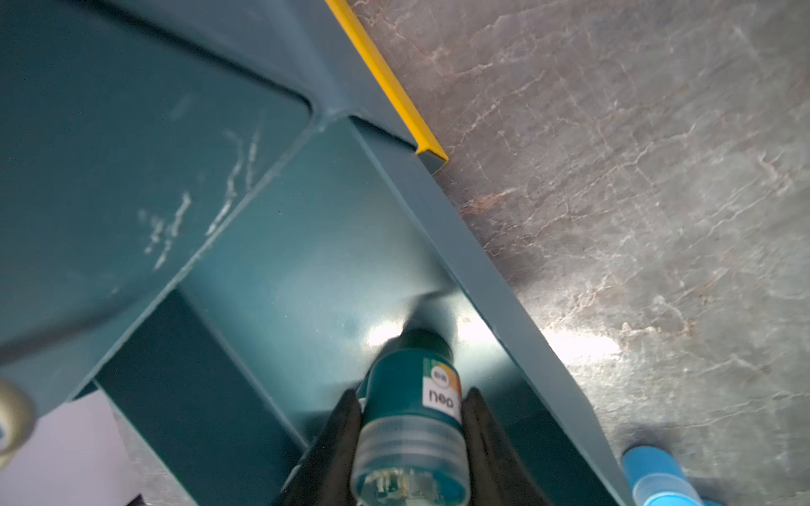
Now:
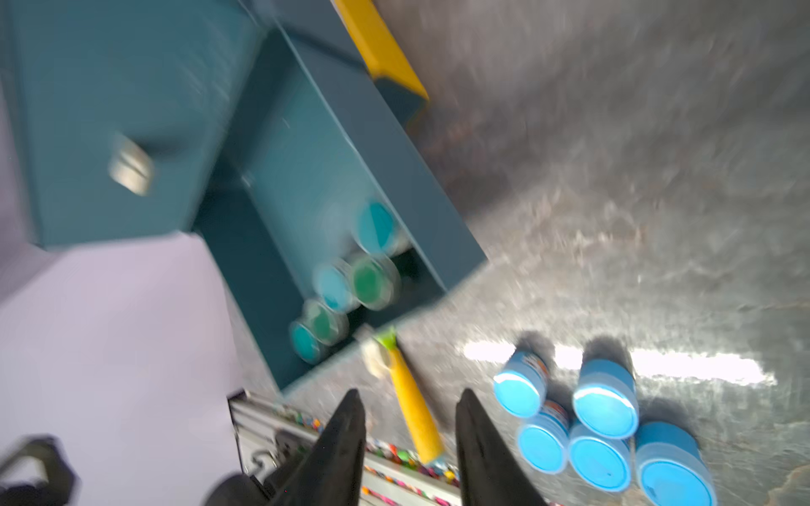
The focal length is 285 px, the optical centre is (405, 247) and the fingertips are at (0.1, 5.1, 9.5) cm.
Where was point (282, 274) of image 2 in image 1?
[246, 400]
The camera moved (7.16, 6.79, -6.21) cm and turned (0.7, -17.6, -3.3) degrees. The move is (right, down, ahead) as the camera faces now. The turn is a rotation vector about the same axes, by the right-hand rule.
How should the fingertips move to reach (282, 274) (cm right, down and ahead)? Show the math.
Same point in image 1: (246, 400)
Lens distortion: small
Corrected for the turn = (246, 400) rotated by (-0.7, 17.6, 3.3) degrees = (339, 381)
Parallax in y = 381 − 274 = 107 px
Pixels from centre = 381 − 247 = 134 px
Depth = (focal length × move down − pixels from centre × move ahead) / parallax = (285 × 6.79 − 134 × (-6.21)) / 107 = (1935.15 − (-832.14)) / 107 = 2767.29 / 107 = 25.9 cm
Right of the camera ≈ -11.2 cm
Down from the camera ≈ 2.3 cm
From the fingertips = (right, down, depth) − fingertips = (-11.2, 2.3, 25.9) − (0.1, 5.1, 9.5) = (-11.3, -2.8, 16.4) cm
Would closing now pinch that exact spot? no
